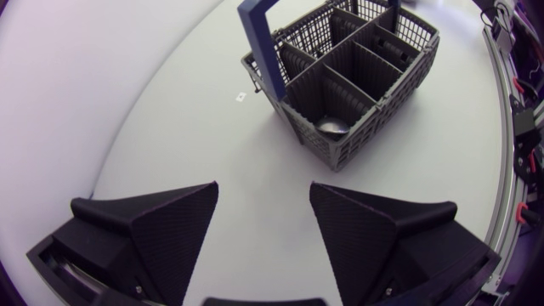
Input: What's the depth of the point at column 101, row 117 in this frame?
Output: approx. 427 millimeters
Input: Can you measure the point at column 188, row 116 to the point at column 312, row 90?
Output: approx. 275 millimeters
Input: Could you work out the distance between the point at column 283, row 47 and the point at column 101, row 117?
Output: approx. 557 millimeters
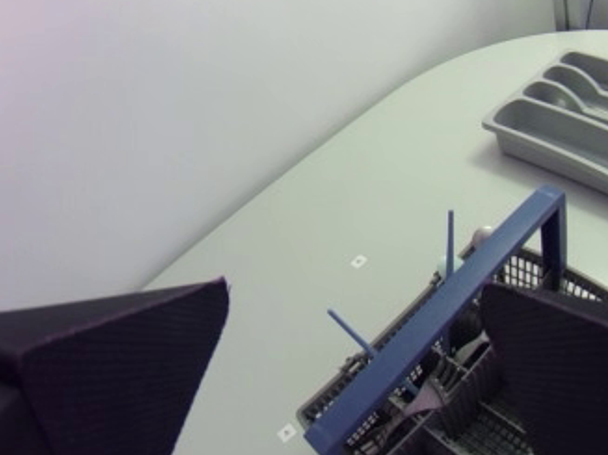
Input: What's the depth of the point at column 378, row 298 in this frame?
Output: approx. 481 millimeters
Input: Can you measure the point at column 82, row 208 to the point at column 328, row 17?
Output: approx. 523 millimeters
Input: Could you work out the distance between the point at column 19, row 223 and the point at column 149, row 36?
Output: approx. 334 millimeters
